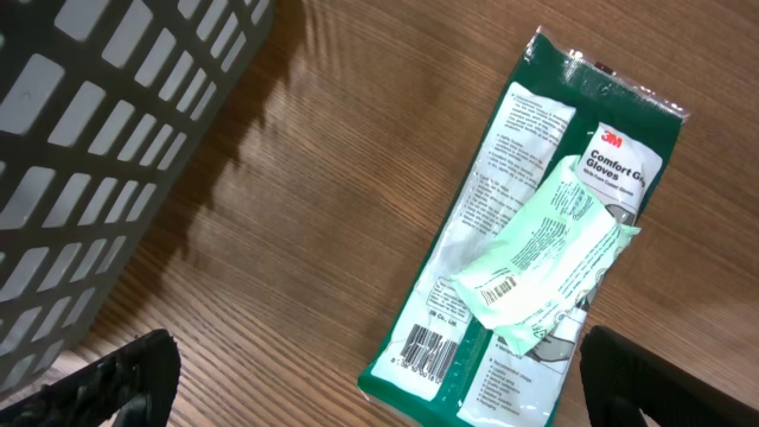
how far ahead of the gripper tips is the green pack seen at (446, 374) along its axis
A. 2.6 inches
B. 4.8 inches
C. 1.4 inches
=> B.
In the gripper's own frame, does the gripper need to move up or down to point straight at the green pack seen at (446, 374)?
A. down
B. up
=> A.
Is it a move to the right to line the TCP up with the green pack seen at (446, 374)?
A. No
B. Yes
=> B.
